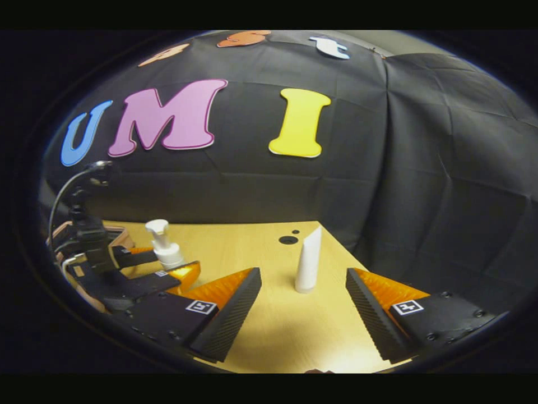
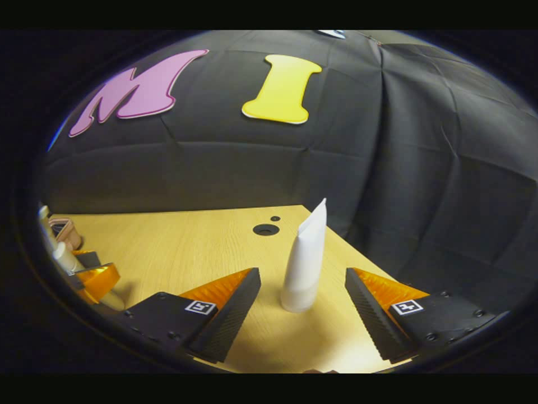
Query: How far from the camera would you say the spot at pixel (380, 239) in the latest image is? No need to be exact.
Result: 0.50 meters
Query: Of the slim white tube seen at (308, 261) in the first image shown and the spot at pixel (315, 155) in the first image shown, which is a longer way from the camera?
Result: The spot at pixel (315, 155) in the first image shown
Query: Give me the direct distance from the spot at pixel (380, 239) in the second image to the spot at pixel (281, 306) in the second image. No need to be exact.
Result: 0.48 meters
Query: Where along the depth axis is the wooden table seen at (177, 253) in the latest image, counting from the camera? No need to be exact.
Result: 0.27 meters
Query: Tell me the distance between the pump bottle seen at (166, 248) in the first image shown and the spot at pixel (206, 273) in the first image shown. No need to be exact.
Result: 0.14 meters
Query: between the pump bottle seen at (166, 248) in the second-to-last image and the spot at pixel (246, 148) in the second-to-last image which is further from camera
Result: The spot at pixel (246, 148) in the second-to-last image
